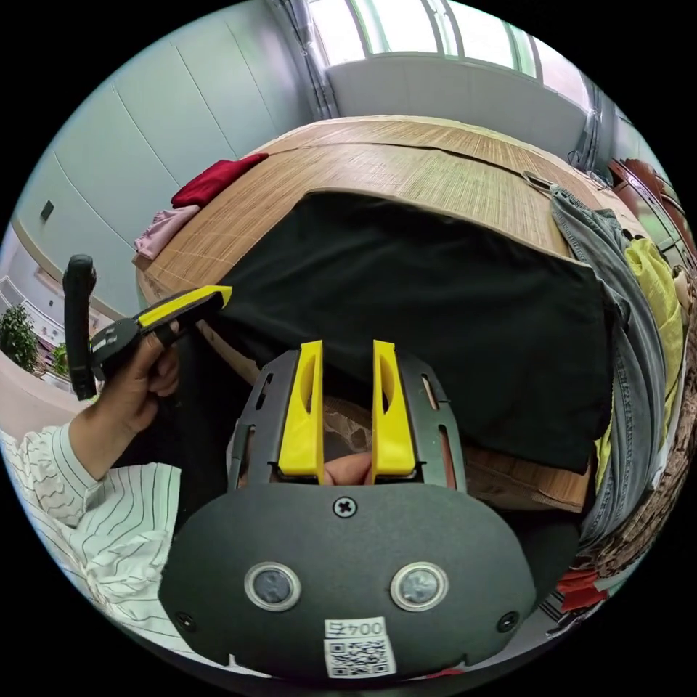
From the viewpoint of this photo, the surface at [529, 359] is 15.5 centimetres away.
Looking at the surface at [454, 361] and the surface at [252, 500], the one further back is the surface at [454, 361].
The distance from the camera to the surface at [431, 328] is 19.1 centimetres.
